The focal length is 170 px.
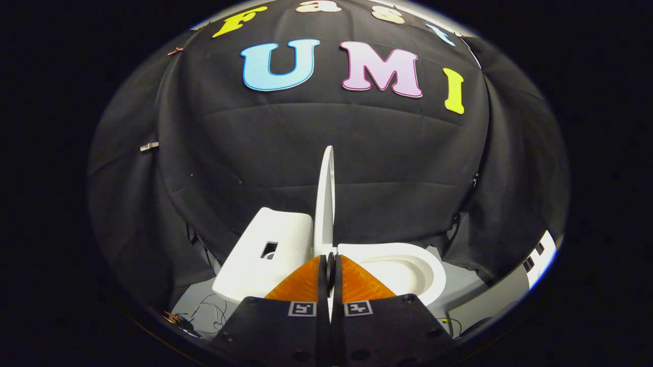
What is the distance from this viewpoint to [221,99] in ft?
1.555

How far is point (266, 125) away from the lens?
567 mm

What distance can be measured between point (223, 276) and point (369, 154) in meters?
0.687

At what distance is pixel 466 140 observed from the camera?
667 mm

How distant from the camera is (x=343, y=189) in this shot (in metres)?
0.735

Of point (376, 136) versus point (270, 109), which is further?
point (376, 136)

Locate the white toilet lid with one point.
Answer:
(324, 199)

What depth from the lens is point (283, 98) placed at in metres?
0.526

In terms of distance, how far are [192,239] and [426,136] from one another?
153.3cm

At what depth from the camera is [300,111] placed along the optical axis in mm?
562

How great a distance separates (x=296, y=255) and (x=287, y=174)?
412 millimetres

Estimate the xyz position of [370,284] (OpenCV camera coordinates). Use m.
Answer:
(0.026, 0.072, 0.092)

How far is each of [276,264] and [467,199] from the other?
3.958 ft

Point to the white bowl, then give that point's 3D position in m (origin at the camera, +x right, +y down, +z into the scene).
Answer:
[408, 269], at (0.309, 0.361, 0.539)

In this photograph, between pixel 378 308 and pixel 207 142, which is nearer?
pixel 378 308

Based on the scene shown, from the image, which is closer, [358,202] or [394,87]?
[394,87]

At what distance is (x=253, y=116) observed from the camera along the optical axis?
1.777 feet

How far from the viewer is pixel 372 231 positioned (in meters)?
0.880

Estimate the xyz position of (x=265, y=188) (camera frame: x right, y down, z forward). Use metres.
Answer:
(-0.284, -0.010, 0.686)
